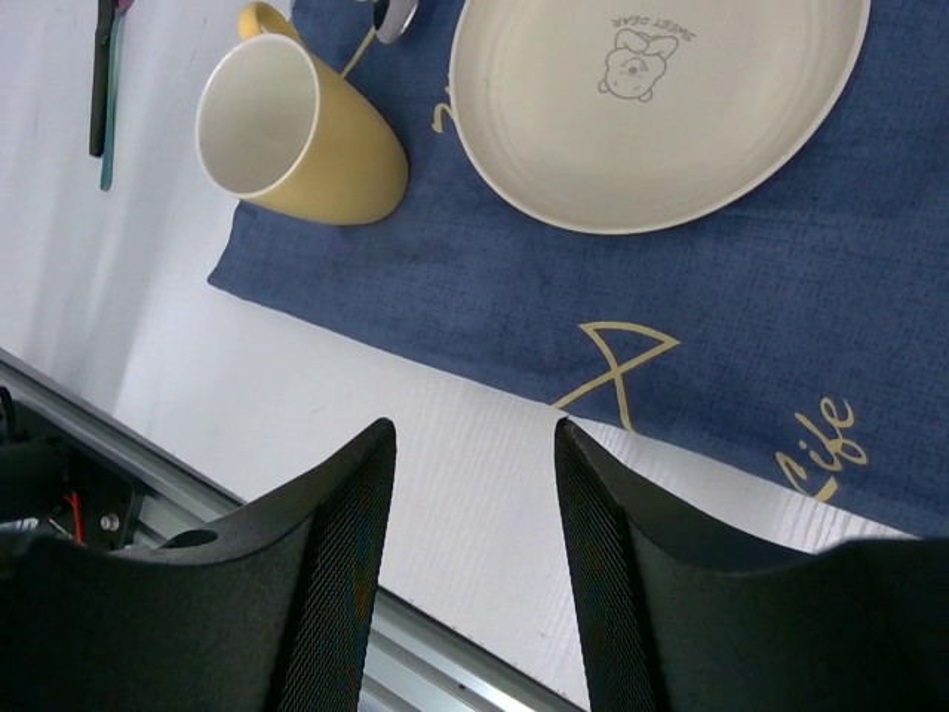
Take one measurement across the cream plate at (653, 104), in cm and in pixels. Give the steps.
Actual size ≈ 18.0 cm
Edges: (452, 117), (825, 117)
Size in the image = 825 - 452 = 373 px
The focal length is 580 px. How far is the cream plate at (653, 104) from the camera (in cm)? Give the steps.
Depth = focal length * actual size / size in the image = 580 * 18.0 / 373 = 28.0 cm
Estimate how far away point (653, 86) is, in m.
0.297
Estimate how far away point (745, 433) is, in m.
0.269
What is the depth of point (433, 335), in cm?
33.8
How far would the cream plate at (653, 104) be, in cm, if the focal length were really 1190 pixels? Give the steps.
Depth = focal length * actual size / size in the image = 1190 * 18.0 / 373 = 57.4 cm
